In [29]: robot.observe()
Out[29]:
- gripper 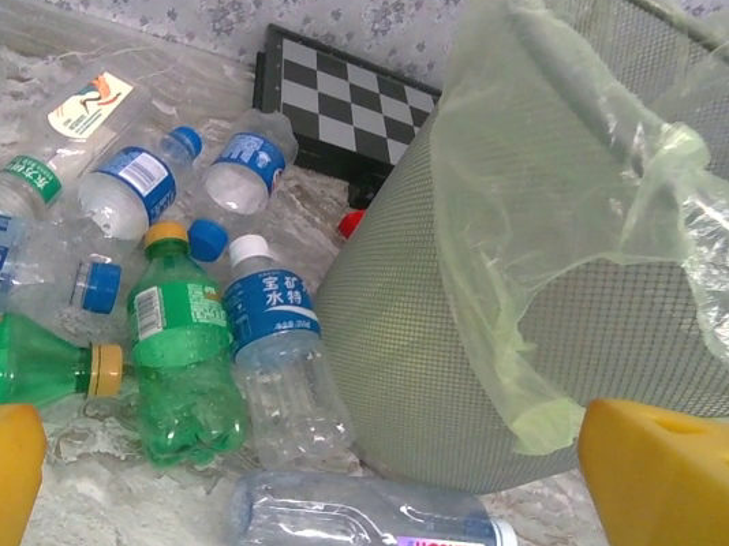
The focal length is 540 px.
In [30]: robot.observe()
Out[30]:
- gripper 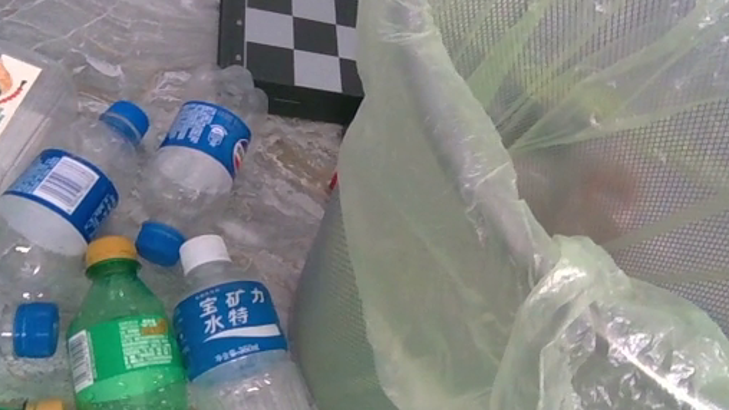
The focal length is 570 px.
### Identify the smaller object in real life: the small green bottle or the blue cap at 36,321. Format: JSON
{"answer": "blue cap"}

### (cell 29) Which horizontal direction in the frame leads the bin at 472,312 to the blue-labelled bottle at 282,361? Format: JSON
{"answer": "left"}

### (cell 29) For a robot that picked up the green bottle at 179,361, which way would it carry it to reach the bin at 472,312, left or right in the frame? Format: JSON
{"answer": "right"}

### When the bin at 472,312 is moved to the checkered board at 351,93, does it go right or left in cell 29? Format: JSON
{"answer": "left"}

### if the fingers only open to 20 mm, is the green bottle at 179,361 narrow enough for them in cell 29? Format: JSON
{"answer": false}

